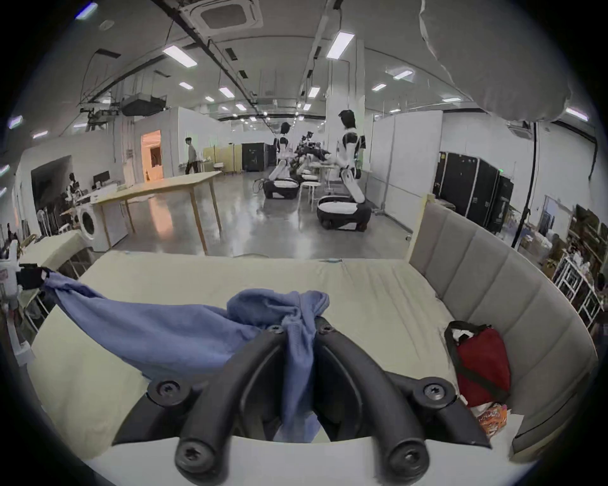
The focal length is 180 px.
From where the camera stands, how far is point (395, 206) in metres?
2.603

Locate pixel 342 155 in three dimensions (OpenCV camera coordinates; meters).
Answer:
(0.447, -1.015, 1.904)

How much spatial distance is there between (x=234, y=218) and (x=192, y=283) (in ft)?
7.066

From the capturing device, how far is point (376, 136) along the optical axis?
2.859m

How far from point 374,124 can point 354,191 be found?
196.0cm

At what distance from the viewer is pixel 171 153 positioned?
15.495 feet

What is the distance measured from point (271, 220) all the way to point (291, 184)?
115.2 cm

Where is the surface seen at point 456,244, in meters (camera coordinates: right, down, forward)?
(0.571, 0.005, 0.516)

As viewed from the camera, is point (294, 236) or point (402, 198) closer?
point (294, 236)

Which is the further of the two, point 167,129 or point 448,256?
point 167,129

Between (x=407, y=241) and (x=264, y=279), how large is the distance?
201.6 cm

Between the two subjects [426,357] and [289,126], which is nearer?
[426,357]

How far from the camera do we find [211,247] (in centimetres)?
182.8

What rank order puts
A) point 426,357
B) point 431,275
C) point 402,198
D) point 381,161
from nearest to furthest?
1. point 426,357
2. point 431,275
3. point 402,198
4. point 381,161

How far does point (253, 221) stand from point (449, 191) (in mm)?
3865

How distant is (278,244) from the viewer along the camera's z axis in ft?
6.287

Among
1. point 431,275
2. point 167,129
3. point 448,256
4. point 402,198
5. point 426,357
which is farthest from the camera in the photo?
point 167,129

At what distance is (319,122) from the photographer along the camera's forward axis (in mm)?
6152

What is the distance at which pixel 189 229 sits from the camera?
225.1 cm

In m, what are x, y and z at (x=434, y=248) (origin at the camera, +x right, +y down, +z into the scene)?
(0.564, 0.022, 0.648)

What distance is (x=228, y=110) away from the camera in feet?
18.625

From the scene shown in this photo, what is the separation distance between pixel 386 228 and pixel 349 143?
1300mm

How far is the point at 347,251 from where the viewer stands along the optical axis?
5.978ft
